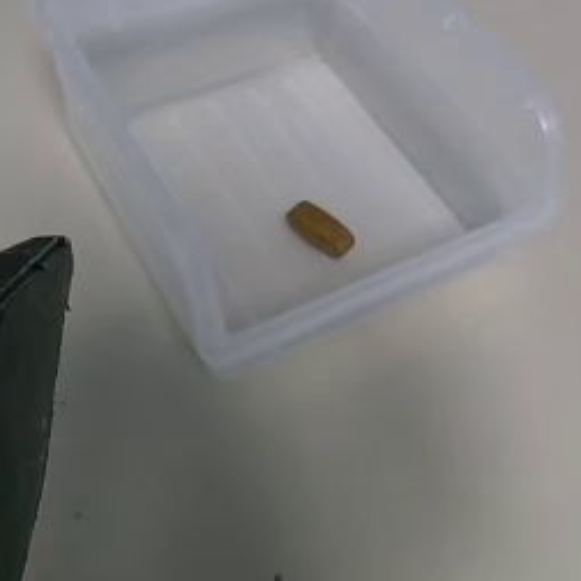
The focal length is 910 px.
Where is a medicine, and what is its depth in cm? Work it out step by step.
Position in the image: (307, 217)
Edges: (294, 208), (347, 252)
Apparent size = √((347 - 294)² + (252 - 208)²) = 69 px
Actual size ≈ 1.7 cm
Depth = focal length × actual size / apparent size = 910 × 1.7 / 69 = 22.4 cm
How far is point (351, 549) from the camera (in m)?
0.184
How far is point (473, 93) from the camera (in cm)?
26.5
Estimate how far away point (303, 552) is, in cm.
18.3
